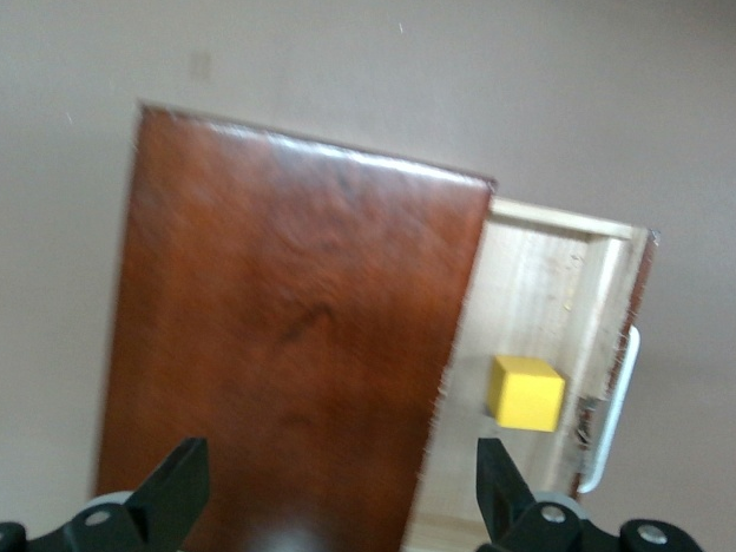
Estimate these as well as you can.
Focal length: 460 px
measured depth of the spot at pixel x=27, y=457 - 23.5 inches.
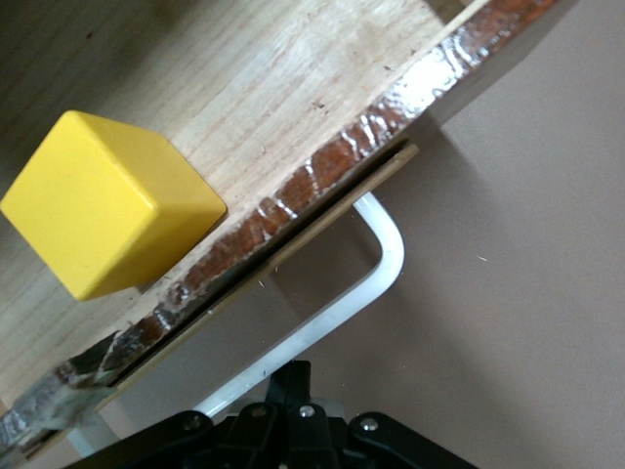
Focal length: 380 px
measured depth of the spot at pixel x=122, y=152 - 5.1 inches.
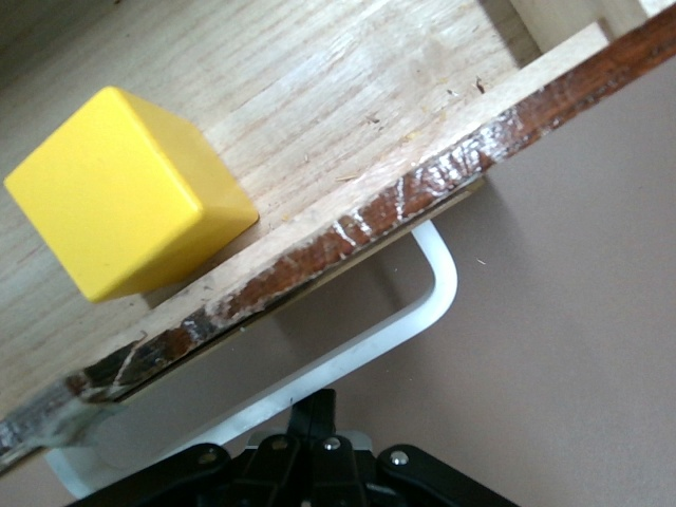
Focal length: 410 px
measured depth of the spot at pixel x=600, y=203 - 10.2 inches.
